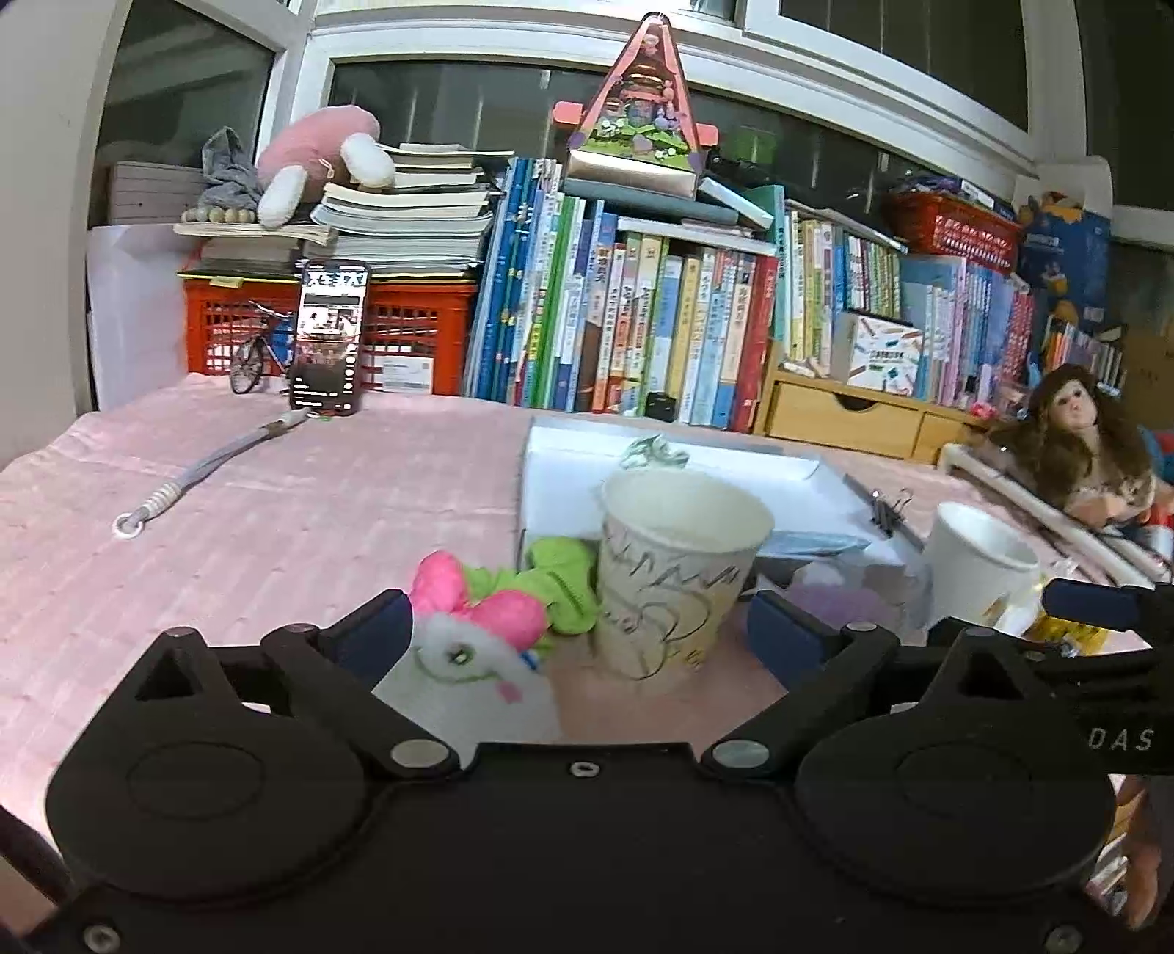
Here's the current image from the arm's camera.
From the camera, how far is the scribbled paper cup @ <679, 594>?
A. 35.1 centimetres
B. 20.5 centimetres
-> B.
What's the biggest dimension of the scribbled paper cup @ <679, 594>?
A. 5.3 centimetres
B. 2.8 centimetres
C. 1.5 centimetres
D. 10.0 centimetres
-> D.
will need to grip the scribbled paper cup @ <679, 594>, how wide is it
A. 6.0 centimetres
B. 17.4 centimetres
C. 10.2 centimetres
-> A.
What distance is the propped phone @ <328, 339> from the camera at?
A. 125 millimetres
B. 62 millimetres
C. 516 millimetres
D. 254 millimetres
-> C.
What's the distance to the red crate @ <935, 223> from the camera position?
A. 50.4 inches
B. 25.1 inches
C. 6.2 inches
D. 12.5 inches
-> B.
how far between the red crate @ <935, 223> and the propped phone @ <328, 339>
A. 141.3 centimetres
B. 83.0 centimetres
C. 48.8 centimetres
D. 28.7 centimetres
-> B.
